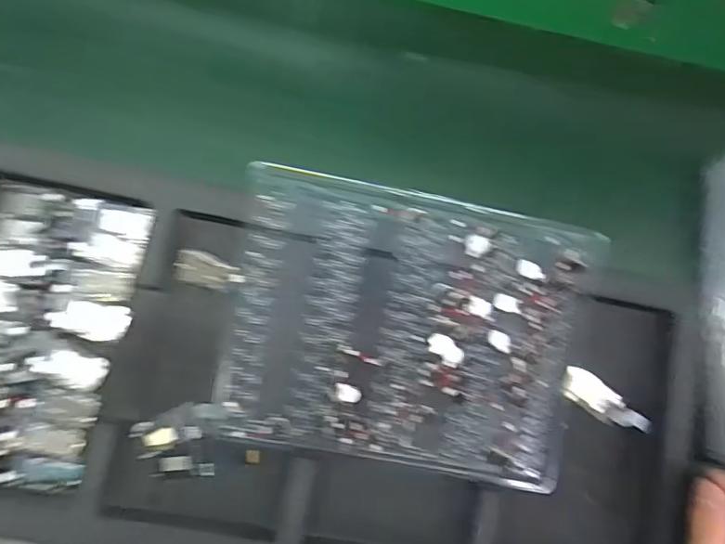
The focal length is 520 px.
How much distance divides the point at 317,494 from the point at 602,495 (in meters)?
0.187

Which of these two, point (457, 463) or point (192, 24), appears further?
point (192, 24)

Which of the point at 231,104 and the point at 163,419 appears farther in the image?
the point at 231,104

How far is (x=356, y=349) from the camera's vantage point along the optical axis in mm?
324

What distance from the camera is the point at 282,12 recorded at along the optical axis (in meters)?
0.463

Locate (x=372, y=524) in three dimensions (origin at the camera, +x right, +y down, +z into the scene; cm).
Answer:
(0.6, 15.4, 31.9)

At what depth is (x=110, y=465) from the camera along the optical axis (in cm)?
31.3

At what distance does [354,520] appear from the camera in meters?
0.319

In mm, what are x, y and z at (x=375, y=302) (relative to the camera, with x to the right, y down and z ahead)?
(8, 19, 325)

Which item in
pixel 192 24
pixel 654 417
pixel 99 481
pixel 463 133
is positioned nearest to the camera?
pixel 99 481

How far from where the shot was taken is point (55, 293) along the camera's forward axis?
0.322m

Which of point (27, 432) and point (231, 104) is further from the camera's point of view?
point (231, 104)

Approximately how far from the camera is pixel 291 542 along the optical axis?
306mm

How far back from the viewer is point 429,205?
12.53 inches

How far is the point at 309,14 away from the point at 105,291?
11.78 inches

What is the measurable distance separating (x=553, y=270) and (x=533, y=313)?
0.097 feet

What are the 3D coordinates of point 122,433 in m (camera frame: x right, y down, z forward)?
(-0.145, 0.097, 0.320)

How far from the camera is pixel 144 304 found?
1.077 feet

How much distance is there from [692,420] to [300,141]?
400mm

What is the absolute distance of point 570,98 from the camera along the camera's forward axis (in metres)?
0.450

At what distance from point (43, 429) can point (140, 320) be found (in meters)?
0.083

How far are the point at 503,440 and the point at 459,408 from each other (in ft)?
0.115

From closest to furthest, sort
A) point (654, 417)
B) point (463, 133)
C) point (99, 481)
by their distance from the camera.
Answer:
point (99, 481) → point (654, 417) → point (463, 133)
